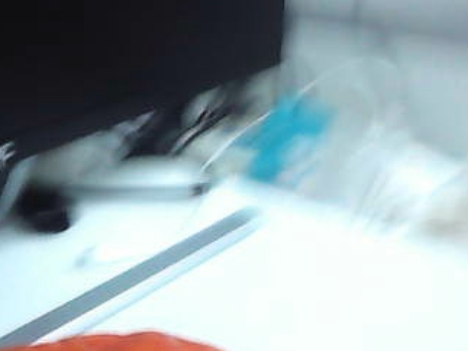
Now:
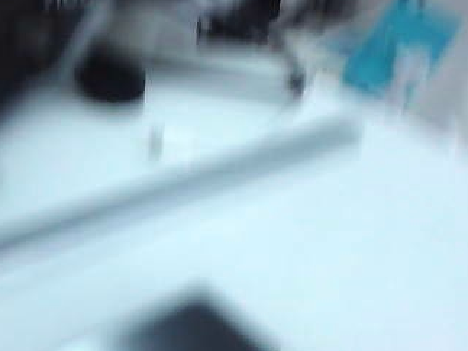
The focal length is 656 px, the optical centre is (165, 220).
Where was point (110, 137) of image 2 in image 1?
[49, 261]
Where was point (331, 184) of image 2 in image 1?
[234, 267]
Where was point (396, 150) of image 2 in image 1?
[288, 228]
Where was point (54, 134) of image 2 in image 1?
[1, 267]
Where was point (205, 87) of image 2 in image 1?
[126, 204]
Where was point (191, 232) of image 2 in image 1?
[121, 328]
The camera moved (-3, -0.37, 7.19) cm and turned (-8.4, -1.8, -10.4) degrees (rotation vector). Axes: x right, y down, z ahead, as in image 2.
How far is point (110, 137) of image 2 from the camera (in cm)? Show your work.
Same point in image 1: (49, 261)
Lens distortion: small
Without the rotation = (49, 261) rotated by (8.4, 1.8, 10.4) degrees = (73, 145)
Shift in x = 73 - 110 = -37 px
Pixels from centre = 73 - 165 = -92 px
Depth = (focal length × move right - pixels from centre × move ahead) / shift = (656 × (-3) - (-92) × 7.19) / (-37) = (-1968 - (-661.48)) / (-37) = -1306.52 / (-37) = 35.3 cm
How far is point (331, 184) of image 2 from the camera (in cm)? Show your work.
Same point in image 1: (234, 267)
Lens distortion: small
Without the rotation = (234, 267) rotated by (8.4, 1.8, 10.4) degrees = (254, 185)
Shift in x = 254 - 331 = -77 px
Pixels from centre = 254 - 165 = 89 px
Depth = (focal length × move right - pixels from centre × move ahead) / shift = (656 × (-3) - 89 × 7.19) / (-77) = (-1968 - 639.91) / (-77) = -2607.91 / (-77) = 33.9 cm
